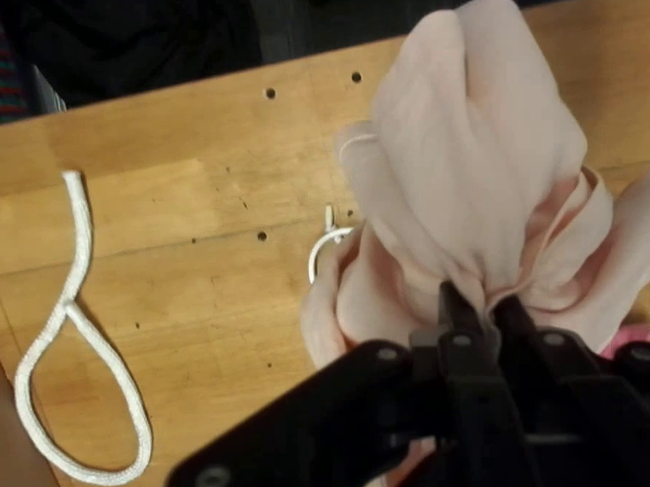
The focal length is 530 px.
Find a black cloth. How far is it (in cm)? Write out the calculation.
Position in the image: (118, 37)
Edge pixels: (14, 43), (258, 43)
Apparent size = 258 - 14 = 244 px
Real size: about 57.0 cm
Depth = focal length * real size / apparent size = 530 * 57.0 / 244 = 123.8 cm
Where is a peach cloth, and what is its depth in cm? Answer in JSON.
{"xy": [496, 219], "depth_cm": 16.2}
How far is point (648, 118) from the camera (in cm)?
45.5
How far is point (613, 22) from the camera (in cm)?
44.1
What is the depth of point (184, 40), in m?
1.278
